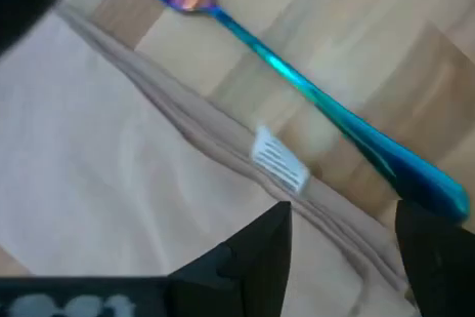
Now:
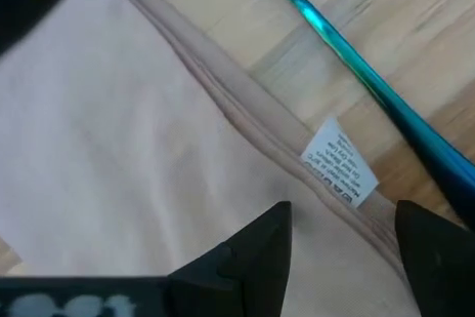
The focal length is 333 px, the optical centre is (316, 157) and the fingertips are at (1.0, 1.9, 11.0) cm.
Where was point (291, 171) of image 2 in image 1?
[241, 172]
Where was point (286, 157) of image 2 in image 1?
[238, 161]
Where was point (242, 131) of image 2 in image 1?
[198, 146]
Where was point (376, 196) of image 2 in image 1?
[314, 182]
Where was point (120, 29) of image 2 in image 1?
[96, 78]
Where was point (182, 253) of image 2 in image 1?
[168, 253]
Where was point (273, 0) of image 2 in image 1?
[220, 36]
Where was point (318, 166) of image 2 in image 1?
[263, 163]
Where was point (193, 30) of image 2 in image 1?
[159, 71]
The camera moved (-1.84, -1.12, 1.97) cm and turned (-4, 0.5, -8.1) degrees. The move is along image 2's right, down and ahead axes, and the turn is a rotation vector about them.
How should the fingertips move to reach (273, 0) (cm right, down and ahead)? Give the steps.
Match in image 1: (220, 36)
Lens distortion: small
Corrected for the turn = (220, 36) rotated by (4, -0.5, 8.1) degrees = (234, -4)
Parallax in x = 234 - 273 = -39 px
Pixels from centre = 234 - 316 = -82 px
Depth = (focal length · move right - pixels from centre · move ahead) / parallax = (333 · (-1.84) - (-82) · 1.97) / (-39) = (-612.72 - (-161.54)) / (-39) = -451.18 / (-39) = 11.6 cm
Right of the camera = (x - centre x) · depth / focal length = (273 - 316) · 11.6 / 333 = -1.5 cm
Down from the camera = (y - centre y) · depth / focal length = (0 - 157) · 11.6 / 333 = -5.5 cm
From the fingertips = (right, down, depth) - fingertips = (-1.5, -5.5, 11.6) - (1.0, 1.9, 11.0) = (-2.5, -7.4, 0.6) cm
Is that point where the fingertips would close? no
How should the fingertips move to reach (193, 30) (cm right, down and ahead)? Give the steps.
Match in image 1: (159, 71)
Lens distortion: small
Corrected for the turn = (159, 71) rotated by (4, -0.5, 8.1) degrees = (167, 23)
Parallax in x = 167 - 193 = -26 px
Pixels from centre = 167 - 316 = -149 px
Depth = (focal length · move right - pixels from centre · move ahead) / parallax = (333 · (-1.84) - (-149) · 1.97) / (-26) = (-612.72 - (-293.53)) / (-26) = -319.19 / (-26) = 12.3 cm
Right of the camera = (x - centre x) · depth / focal length = (193 - 316) · 12.3 / 333 = -4.5 cm
Down from the camera = (y - centre y) · depth / focal length = (30 - 157) · 12.3 / 333 = -4.7 cm
From the fingertips = (right, down, depth) - fingertips = (-4.5, -4.7, 12.3) - (1.0, 1.9, 11.0) = (-5.5, -6.6, 1.3) cm
Is that point where the fingertips would close? no
